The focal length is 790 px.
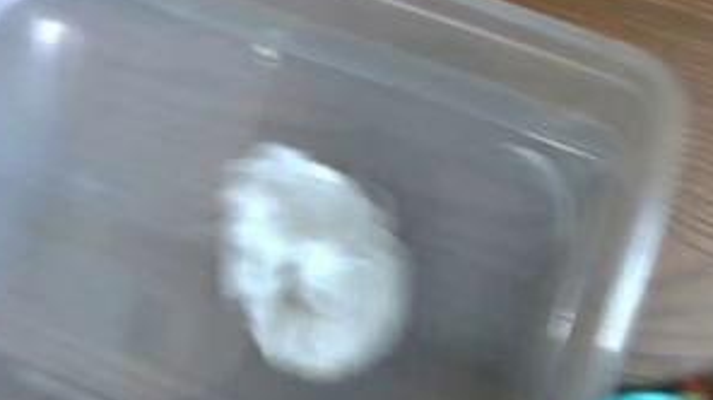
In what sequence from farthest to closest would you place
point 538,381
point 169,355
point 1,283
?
point 1,283 → point 169,355 → point 538,381

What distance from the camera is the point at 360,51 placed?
0.319m

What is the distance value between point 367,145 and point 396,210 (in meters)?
0.029

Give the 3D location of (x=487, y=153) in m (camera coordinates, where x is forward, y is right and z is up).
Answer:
(0.308, 0.053, 0.018)

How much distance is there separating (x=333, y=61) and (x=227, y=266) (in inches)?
3.69

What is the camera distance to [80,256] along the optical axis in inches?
13.63

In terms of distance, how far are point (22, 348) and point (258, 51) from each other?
15.9 cm

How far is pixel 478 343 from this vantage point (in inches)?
11.81

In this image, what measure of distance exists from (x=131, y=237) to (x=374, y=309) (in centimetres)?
11.8

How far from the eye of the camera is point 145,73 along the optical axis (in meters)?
0.348

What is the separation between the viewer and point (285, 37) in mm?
330

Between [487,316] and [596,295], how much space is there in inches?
1.69

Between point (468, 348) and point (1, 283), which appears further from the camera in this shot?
point (1, 283)

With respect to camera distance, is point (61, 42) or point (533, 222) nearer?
point (533, 222)

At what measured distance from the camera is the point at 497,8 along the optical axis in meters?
0.217

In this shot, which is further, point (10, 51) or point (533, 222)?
point (10, 51)

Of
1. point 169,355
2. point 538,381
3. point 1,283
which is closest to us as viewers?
point 538,381

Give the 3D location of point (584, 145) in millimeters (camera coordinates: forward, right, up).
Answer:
(297, 89, 21)

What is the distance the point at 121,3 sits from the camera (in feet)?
1.158

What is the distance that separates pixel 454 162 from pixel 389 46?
51 mm

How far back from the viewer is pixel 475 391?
0.298 meters

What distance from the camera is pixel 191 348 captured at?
1.081 ft

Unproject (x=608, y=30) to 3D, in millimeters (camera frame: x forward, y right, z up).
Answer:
(309, 102, 69)
